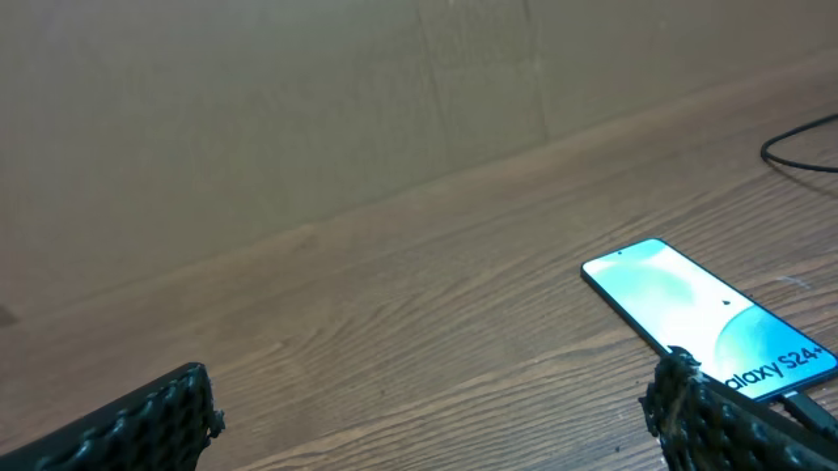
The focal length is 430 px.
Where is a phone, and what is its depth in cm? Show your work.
Location: (682, 308)
Edge pixels: (600, 257), (799, 388)
Span in the image = √((799 − 600)² + (388 − 257)²) = 238 px
Actual span ≈ 15.5 cm
Distance from the camera = focal length × actual span / span in the image = 430 × 15.5 / 238 = 28.0 cm
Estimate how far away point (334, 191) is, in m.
0.613
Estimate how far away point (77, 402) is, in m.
0.405
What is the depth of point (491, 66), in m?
0.583
